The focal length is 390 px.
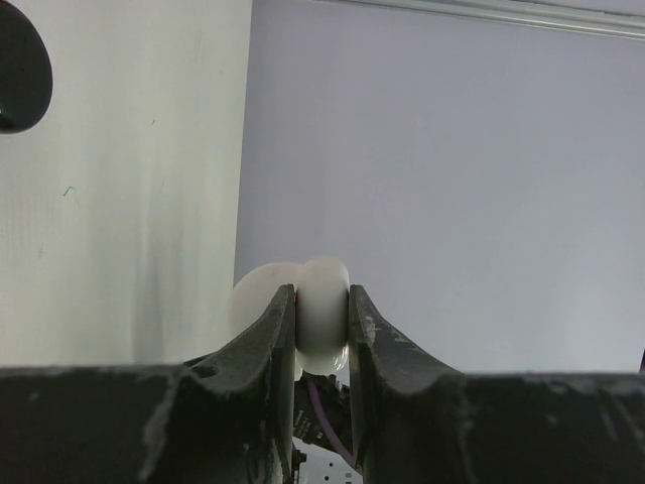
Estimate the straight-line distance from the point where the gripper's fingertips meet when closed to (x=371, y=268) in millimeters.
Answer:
668

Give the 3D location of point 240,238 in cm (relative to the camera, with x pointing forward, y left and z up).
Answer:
(79.3, 17.8, 0.5)

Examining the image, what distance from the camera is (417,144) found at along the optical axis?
2.532 feet

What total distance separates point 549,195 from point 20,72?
85.9cm

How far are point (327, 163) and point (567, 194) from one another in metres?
0.494

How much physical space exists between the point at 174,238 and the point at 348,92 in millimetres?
494

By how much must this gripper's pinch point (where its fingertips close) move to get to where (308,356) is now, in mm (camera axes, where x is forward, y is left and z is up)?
(-8, 5, -22)

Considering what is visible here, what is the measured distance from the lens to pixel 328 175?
0.778m

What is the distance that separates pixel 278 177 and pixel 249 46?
0.248 metres

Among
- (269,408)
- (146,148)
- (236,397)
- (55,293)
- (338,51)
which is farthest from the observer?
(338,51)

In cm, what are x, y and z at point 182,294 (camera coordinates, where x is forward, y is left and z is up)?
(44.1, 16.4, -6.0)

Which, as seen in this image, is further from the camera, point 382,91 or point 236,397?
point 382,91

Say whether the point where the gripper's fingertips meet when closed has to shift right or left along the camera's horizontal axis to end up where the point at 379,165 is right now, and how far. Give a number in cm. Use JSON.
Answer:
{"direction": "right", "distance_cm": 10.2}

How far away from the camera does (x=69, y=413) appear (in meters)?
0.031

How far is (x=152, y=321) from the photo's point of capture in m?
0.357

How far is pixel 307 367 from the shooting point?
0.143 meters

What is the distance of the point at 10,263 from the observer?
17.8cm

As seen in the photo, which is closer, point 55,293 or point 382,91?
point 55,293

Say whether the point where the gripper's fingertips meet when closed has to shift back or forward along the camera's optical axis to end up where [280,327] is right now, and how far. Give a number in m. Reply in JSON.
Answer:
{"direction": "back", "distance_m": 0.048}

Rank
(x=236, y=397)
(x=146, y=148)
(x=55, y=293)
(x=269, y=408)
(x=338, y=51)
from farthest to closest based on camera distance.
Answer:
(x=338, y=51) → (x=146, y=148) → (x=55, y=293) → (x=269, y=408) → (x=236, y=397)

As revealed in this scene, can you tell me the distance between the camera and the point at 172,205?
0.385 metres

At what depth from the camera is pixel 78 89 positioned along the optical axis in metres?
0.216

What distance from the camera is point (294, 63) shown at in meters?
0.742

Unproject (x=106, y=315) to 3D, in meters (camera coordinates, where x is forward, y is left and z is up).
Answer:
(0.270, 0.154, -0.051)

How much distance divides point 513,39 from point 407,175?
0.324 metres

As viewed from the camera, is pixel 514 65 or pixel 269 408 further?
pixel 514 65

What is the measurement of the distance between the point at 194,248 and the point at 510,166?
63.1cm
